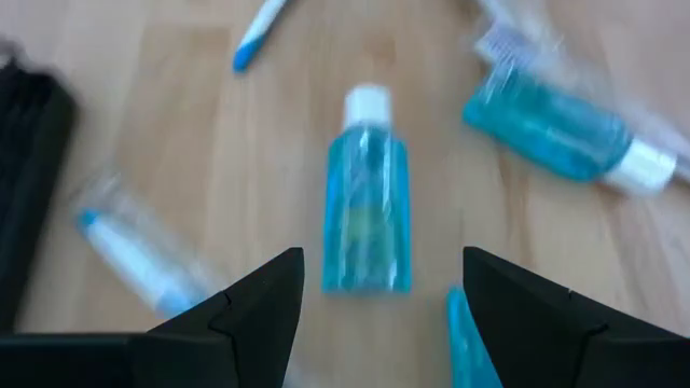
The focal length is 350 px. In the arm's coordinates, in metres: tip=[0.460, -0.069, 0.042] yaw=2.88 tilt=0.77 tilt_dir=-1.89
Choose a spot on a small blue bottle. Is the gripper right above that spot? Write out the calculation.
Small blue bottle: pixel (367, 205)
Spot straight below the gripper: (372, 273)
Gap right in the image ≈ -0.001 m
Gap up in the image ≈ 0.027 m
Image right, in the arm's axes = (cos(yaw), sin(yaw)) = (cos(2.88), sin(2.88)) = (-0.966, 0.259)
Image up, in the arm's axes = (-sin(yaw), cos(yaw)) = (-0.259, -0.966)
Move = gap right · image right + gap up · image up = -0.001 · (-0.966, 0.259) + 0.027 · (-0.259, -0.966) = (-0.006, -0.026) m
Target = tip + move = (0.460, -0.069) + (-0.006, -0.026) = (0.454, -0.095) m
Length of the move = √((-0.006)² + (-0.026)²) = 0.027 m
Lined up (within 0.02 m)? 0.027 ≥ 0.02, so no
